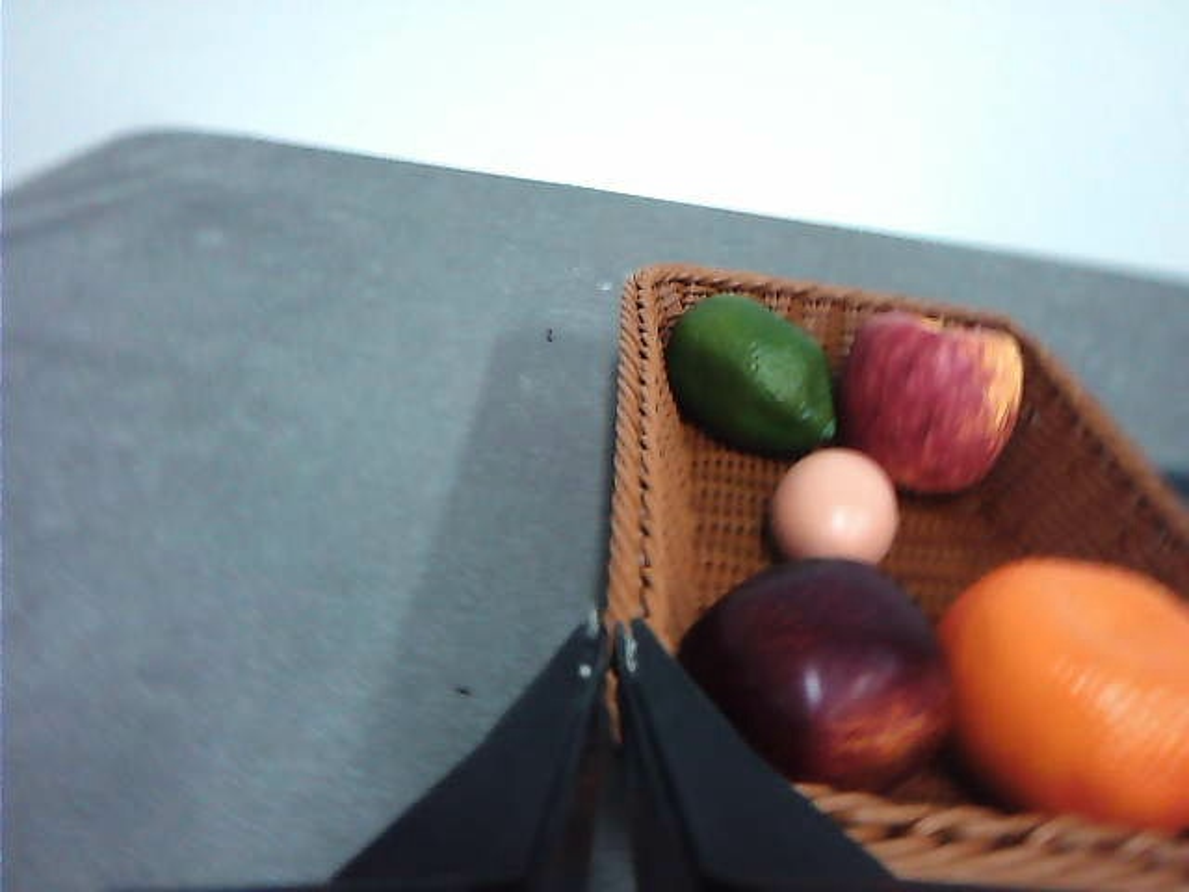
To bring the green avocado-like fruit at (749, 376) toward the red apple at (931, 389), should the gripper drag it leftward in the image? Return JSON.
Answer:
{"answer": "no"}
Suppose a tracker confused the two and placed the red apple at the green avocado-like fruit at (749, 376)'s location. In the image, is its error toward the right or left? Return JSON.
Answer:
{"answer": "left"}
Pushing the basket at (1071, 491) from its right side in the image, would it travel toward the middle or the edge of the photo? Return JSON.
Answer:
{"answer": "the middle"}
